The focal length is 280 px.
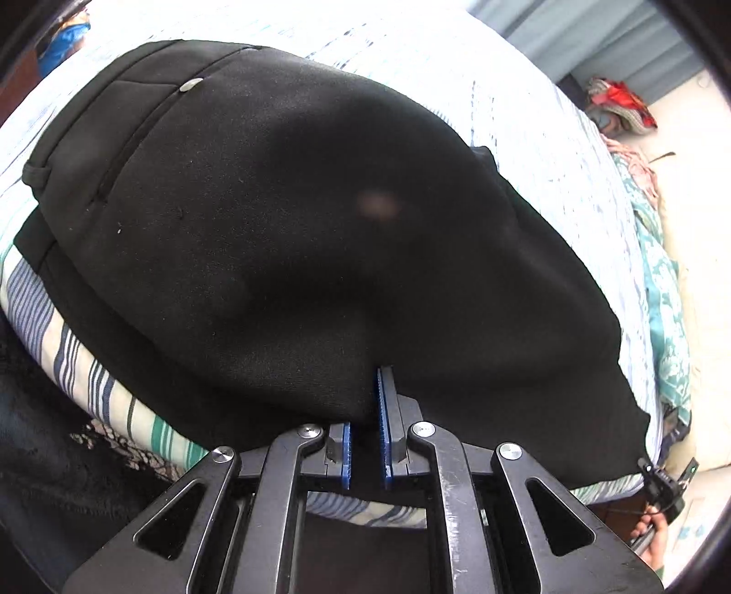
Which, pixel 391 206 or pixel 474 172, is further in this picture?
pixel 474 172

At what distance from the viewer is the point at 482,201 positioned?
0.159 m

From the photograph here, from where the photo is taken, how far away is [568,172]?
437mm

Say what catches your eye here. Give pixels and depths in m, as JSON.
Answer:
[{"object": "black pants", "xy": [297, 219], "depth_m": 0.120}]

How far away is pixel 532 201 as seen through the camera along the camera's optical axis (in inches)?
11.35

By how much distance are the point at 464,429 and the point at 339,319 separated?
8.9cm

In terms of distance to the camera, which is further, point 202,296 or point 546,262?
point 546,262

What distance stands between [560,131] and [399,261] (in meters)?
0.834

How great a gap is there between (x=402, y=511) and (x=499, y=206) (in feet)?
0.658

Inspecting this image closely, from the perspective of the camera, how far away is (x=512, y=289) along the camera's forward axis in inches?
5.88

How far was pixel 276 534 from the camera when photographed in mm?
40

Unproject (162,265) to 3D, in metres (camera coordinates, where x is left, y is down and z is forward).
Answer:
(0.090, -0.016, 0.103)

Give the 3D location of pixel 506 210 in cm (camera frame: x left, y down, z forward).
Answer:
(-9.5, -6.1, 16.2)

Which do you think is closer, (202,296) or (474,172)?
(202,296)

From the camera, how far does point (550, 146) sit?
432mm

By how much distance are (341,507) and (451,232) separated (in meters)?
0.166

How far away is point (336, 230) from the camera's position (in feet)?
0.411

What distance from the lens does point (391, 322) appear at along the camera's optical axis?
0.129 metres
